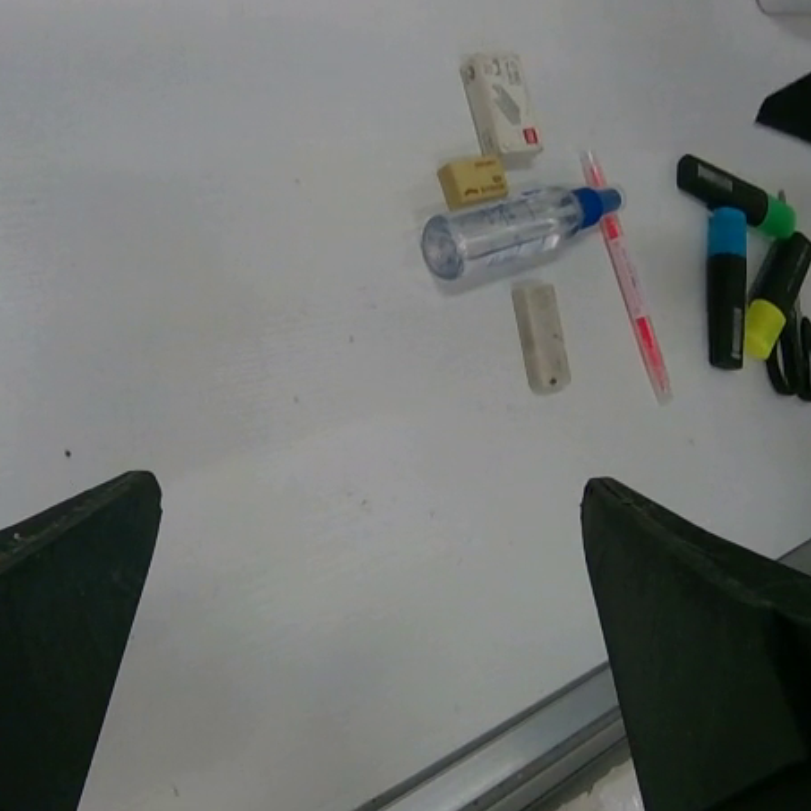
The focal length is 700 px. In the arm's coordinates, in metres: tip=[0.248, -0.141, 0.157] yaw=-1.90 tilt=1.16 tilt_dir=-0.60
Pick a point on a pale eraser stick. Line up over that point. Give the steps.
Pale eraser stick: at (541, 335)
Where the gripper would land: (186, 513)
Error right in the image: about 0.171 m
Error up in the image: about 0.096 m
Image right, in the arm's axes = (cos(yaw), sin(yaw)) = (cos(-1.90), sin(-1.90)) = (-0.323, -0.946)
Image up, in the arm's axes = (-sin(yaw), cos(yaw)) = (0.946, -0.323)
Move = error right * image right + error up * image up = 0.171 * (-0.323, -0.946) + 0.096 * (0.946, -0.323) = (0.036, -0.193) m
Goal = tip + move = (0.248, -0.141) + (0.036, -0.193) = (0.284, -0.334) m
Distance to move = sqrt(0.036^2 + (-0.193)^2) = 0.196 m
Lined up already (within 0.02 m)? 0.196 >= 0.02, so no
